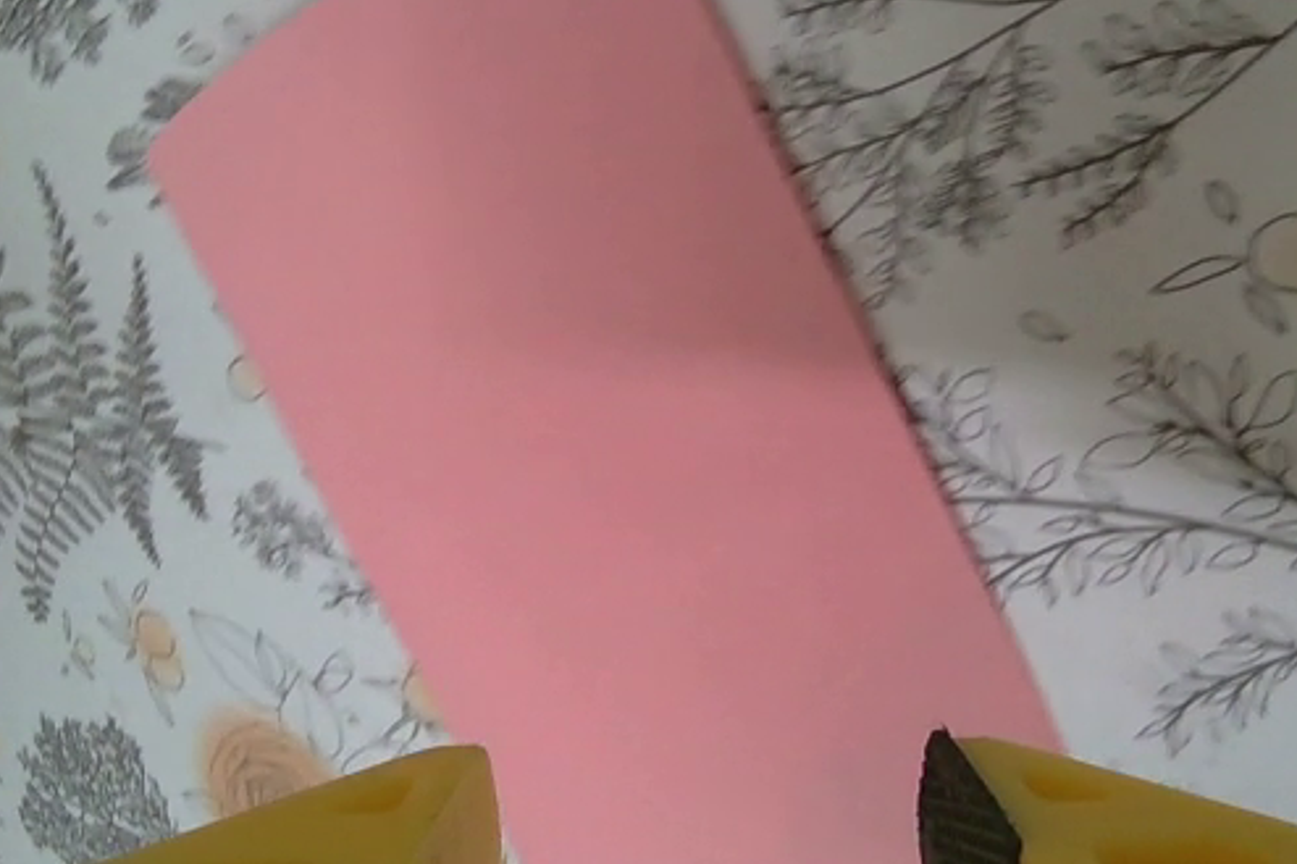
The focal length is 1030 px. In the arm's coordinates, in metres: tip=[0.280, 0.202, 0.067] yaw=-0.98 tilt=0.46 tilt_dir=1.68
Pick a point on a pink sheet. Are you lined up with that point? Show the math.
Pink sheet: at (489, 206)
Going straight down, the gripper lands at: (869, 570)
Gap right in the picture ≈ -0.057 m
Gap up in the picture ≈ 0.049 m
Picture right, in the arm's axes = (cos(yaw), sin(yaw)) = (cos(-0.98), sin(-0.98)) = (0.557, -0.830)
Picture up, in the arm's axes = (-sin(yaw), cos(yaw)) = (0.830, 0.557)
Move = gap right · picture right + gap up · picture up = -0.057 · (0.557, -0.830) + 0.049 · (0.830, 0.557) = (0.009, 0.075) m
New position = tip + move = (0.280, 0.202) + (0.009, 0.075) = (0.289, 0.277) m
Distance to move = √(0.009² + 0.075²) = 0.076 m
Lined up (within 0.02 m)? 0.076 ≥ 0.02, so no
